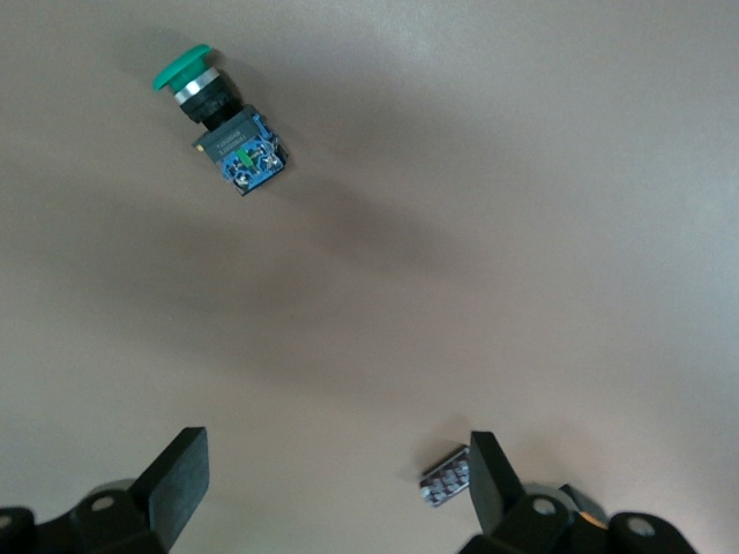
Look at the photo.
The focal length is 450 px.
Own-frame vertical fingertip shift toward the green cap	up
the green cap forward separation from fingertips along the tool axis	91 mm
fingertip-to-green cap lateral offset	left: 86 mm
